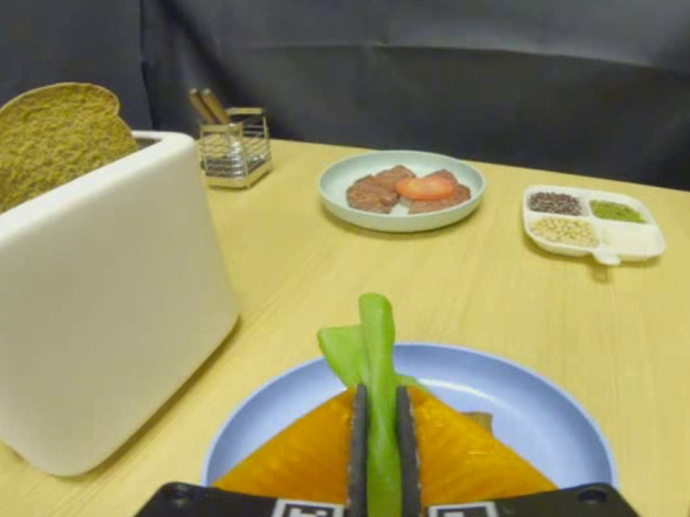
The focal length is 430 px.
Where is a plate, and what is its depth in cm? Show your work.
Position in the image: (363, 165)
Edge pixels: (319, 191), (483, 191)
Apparent size = 483 − 319 = 164 px
Physical size ≈ 20.0 cm
Distance = focal length × physical size ÷ apparent size = 430 × 20.0 ÷ 164 = 52.4 cm
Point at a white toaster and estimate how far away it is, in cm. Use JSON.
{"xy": [57, 300], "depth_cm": 13.7}
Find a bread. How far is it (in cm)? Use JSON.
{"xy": [57, 132], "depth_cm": 17.0}
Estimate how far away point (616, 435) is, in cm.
19.4
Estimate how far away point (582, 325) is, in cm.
30.2
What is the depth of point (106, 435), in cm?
15.5
